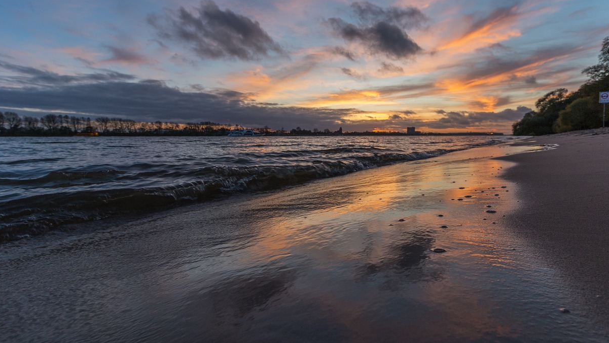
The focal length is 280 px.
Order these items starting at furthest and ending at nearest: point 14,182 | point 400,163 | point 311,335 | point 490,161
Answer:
point 400,163 > point 490,161 > point 14,182 > point 311,335

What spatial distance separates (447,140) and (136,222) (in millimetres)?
53851

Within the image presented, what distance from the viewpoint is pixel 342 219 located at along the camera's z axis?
3.30 meters

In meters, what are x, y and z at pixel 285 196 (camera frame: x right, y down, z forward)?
(-0.39, 0.51, 5.85)

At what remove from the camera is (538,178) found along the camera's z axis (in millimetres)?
4751

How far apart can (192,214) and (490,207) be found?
4227 mm

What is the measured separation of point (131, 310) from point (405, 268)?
5.65ft

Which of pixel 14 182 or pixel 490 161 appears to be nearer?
pixel 14 182

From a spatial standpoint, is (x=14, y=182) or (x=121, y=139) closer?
(x=14, y=182)

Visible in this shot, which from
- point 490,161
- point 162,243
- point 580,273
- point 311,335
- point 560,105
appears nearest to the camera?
point 311,335

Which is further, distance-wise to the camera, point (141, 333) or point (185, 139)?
point (185, 139)

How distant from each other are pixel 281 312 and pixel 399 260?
94cm

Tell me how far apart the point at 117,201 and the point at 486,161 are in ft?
34.2

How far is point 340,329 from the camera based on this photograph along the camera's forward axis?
1269 mm

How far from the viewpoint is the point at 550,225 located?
2410 mm

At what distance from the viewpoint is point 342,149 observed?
60.9 ft

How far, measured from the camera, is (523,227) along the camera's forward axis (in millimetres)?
2449

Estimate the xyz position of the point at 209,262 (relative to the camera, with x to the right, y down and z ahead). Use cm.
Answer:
(-80, 77, 240)

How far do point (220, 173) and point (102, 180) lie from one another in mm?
2735

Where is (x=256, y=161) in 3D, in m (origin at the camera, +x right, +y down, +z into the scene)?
(-1.86, -0.39, 11.13)

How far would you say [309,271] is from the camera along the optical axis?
1.96 meters

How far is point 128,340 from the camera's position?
1434 millimetres

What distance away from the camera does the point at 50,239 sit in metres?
3.67
